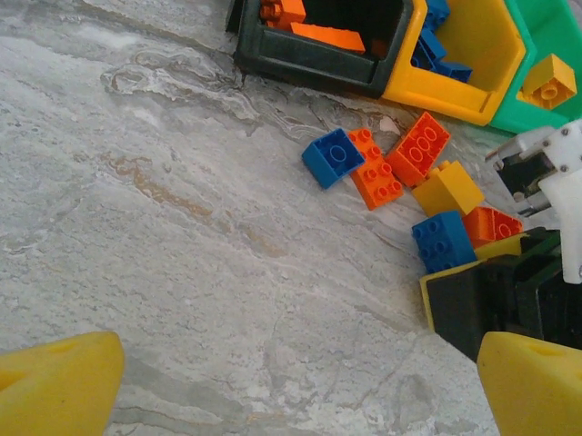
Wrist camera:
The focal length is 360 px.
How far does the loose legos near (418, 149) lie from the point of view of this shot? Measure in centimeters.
Somewhere near 29.1 centimeters.

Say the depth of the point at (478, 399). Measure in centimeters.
I'd say 25.1 centimeters.

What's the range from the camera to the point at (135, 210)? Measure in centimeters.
Roughly 20.4 centimeters from the viewpoint.

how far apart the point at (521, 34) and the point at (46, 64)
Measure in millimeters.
About 368 millimeters.

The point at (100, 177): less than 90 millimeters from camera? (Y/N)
N

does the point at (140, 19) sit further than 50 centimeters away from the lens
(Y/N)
N

